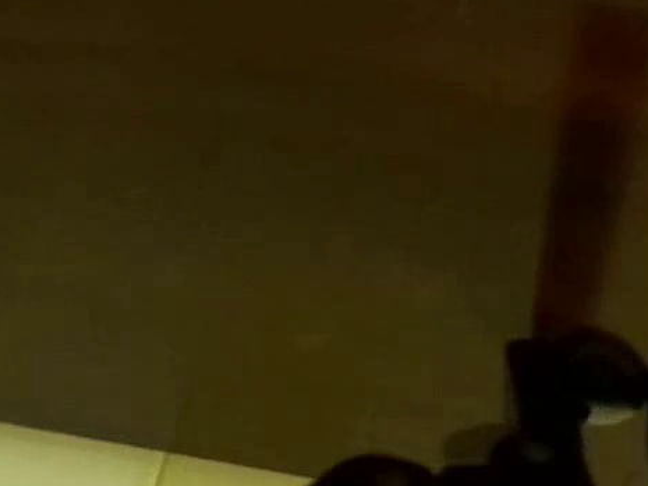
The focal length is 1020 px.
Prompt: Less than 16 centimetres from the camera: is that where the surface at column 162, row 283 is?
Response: No

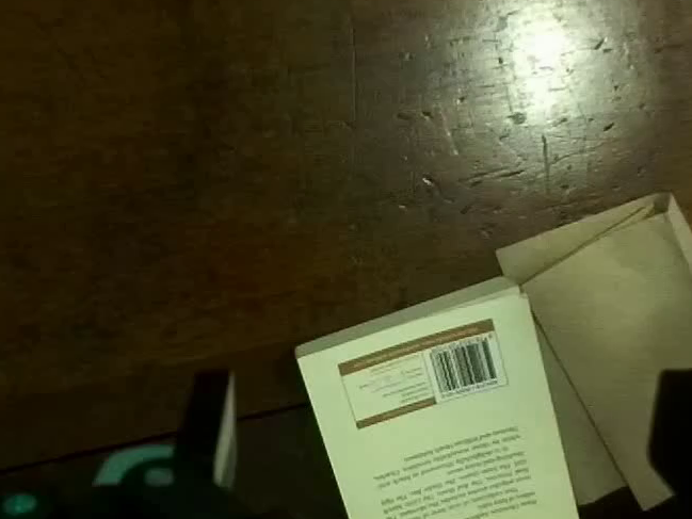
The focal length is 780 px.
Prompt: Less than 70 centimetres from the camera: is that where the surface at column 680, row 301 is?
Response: Yes

